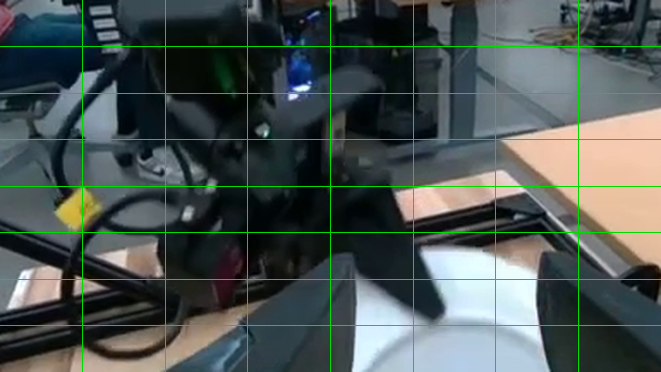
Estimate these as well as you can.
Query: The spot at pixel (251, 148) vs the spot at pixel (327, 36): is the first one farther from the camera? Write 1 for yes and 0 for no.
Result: 0
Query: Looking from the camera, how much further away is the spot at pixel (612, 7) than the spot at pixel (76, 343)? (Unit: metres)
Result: About 3.02 m.
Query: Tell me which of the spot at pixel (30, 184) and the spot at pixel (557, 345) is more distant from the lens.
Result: The spot at pixel (30, 184).
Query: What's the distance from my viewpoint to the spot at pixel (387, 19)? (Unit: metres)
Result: About 2.74 m.
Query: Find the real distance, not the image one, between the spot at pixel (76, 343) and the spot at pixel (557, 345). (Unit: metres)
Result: About 0.73 m.
